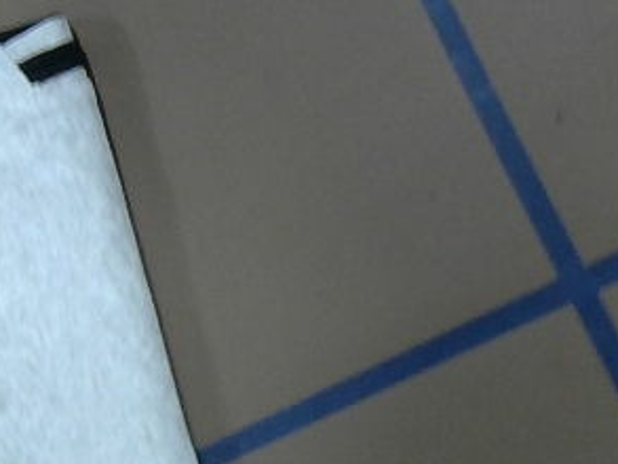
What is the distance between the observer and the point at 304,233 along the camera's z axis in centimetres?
38.8

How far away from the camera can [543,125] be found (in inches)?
14.17

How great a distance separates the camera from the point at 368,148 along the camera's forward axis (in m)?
0.380

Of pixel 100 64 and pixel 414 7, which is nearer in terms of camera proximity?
pixel 414 7

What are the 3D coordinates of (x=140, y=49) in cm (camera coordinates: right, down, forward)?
(-7.0, -7.6, 41.2)

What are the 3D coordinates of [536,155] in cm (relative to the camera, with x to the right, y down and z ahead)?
(8.6, -2.9, 36.0)

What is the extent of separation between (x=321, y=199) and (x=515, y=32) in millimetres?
99

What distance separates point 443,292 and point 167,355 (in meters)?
0.114

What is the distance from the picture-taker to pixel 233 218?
39.8 centimetres

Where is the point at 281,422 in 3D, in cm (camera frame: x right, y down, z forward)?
(-1.0, 7.4, 38.1)

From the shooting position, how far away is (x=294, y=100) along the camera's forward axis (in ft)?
1.285

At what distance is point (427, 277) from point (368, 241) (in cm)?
2.7

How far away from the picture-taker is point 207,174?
0.402 meters

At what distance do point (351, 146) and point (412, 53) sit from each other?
0.142 feet

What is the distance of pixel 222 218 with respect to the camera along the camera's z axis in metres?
0.399

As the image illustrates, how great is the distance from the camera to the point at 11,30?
16.56 inches

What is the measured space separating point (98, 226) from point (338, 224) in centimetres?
9.4

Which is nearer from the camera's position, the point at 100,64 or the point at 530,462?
the point at 530,462

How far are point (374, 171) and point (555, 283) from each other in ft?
0.270

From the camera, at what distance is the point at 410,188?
0.374m
